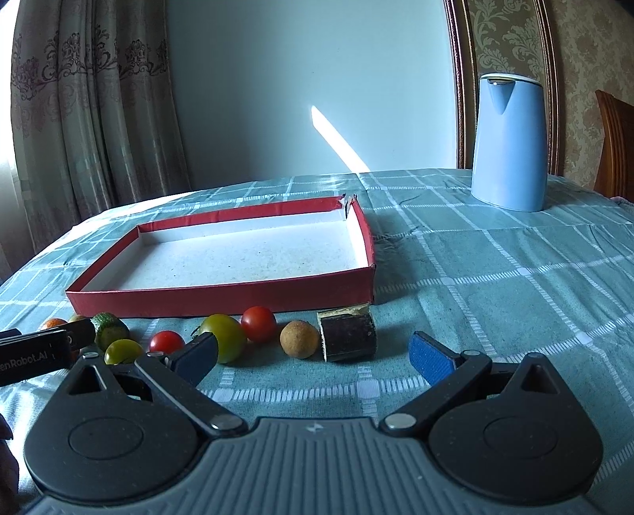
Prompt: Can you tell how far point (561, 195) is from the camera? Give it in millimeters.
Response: 466

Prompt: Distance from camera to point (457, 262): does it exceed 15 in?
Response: no

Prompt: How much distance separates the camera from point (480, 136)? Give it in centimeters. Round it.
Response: 42

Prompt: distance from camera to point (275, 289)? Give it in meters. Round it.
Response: 0.22

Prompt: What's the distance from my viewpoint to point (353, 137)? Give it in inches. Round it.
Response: 42

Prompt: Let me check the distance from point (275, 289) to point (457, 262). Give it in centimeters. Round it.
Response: 19

